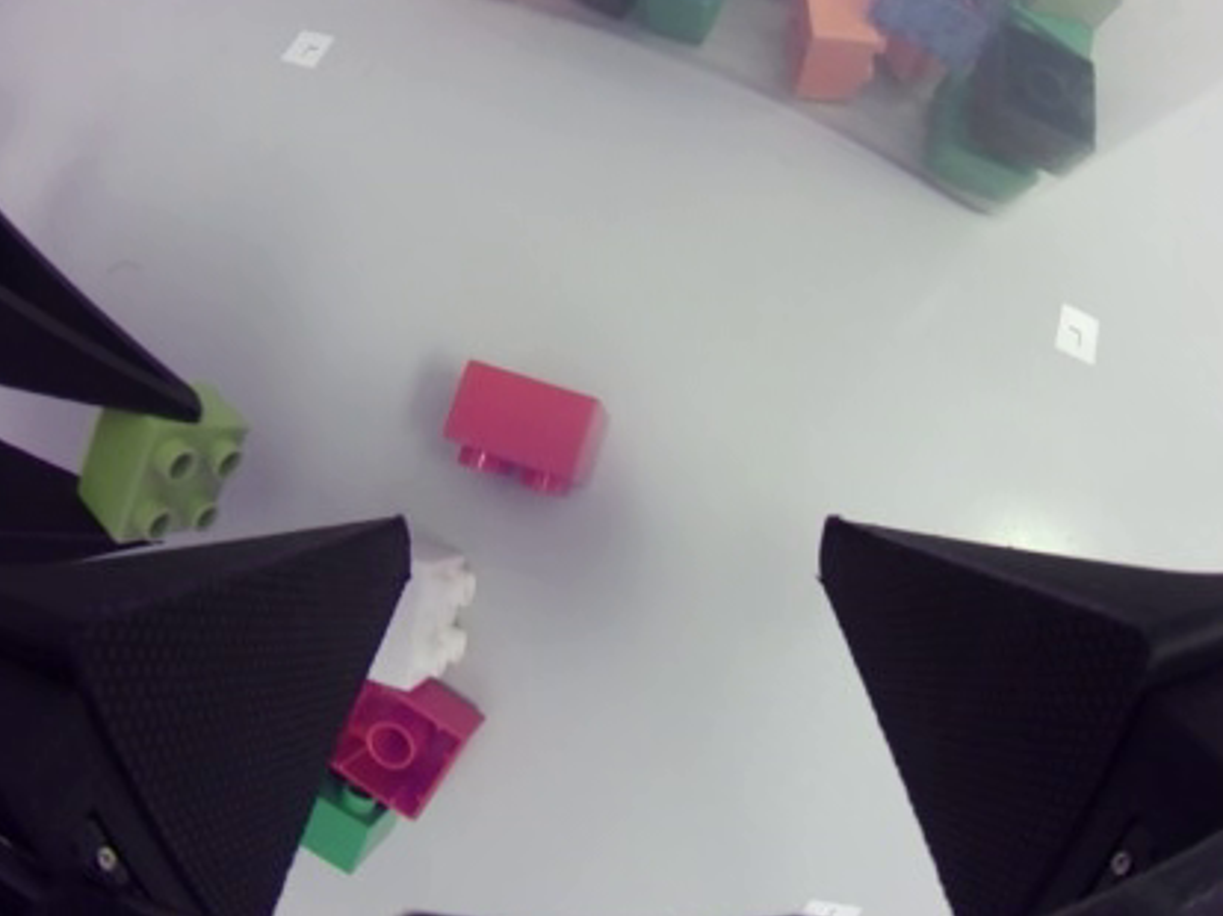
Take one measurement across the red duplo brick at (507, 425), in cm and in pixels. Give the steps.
True size ≈ 3.4 cm
Opposite edges: (451, 407), (595, 453)
Size in the image = √((595 − 451)² + (453 − 407)²) = 151 px
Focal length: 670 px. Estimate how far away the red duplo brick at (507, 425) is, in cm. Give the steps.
Depth = focal length × true size ÷ size in the image = 670 × 3.4 ÷ 151 = 15.1 cm
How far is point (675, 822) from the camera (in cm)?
15.3
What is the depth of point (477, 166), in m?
0.195
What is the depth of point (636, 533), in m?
0.170
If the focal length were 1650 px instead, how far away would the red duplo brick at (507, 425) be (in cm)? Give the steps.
Depth = focal length × true size ÷ size in the image = 1650 × 3.4 ÷ 151 = 37.2 cm
